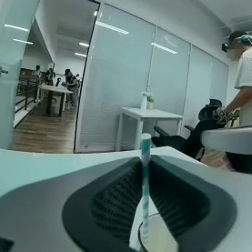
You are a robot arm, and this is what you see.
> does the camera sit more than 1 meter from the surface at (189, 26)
Yes.
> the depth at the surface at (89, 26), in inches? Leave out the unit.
83.8
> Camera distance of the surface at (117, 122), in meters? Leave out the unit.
2.256
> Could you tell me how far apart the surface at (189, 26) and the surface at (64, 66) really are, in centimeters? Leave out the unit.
341.8
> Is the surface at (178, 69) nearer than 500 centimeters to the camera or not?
Yes.
